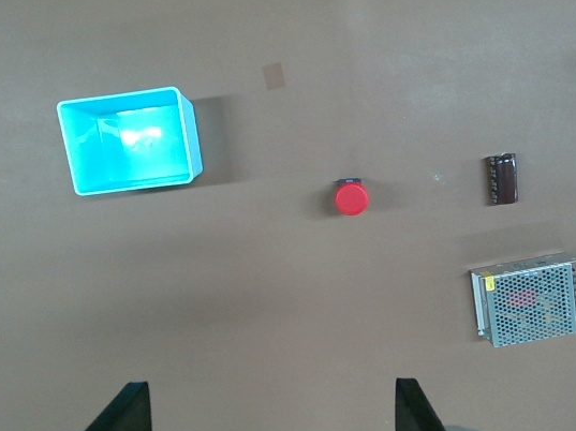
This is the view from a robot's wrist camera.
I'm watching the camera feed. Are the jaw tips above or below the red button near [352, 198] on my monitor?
The jaw tips appear below the red button near [352, 198] in the 2D image.
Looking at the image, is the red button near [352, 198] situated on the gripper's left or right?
Right!
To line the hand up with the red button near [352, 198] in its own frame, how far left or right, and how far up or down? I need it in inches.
It's 2.7in to the right and 2.9in up.
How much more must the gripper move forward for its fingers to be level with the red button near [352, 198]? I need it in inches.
12.8in along the approach axis.
